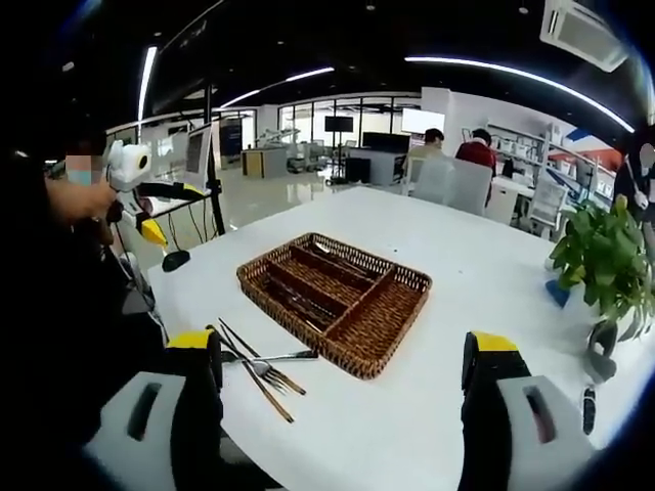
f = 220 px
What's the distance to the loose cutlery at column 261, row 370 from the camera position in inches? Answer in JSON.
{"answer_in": 10.7}
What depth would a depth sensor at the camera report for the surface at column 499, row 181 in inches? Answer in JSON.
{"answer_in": 94.3}
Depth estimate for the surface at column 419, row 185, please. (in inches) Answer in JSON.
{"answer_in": 48.5}
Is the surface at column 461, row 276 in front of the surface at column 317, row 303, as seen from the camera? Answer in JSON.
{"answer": false}
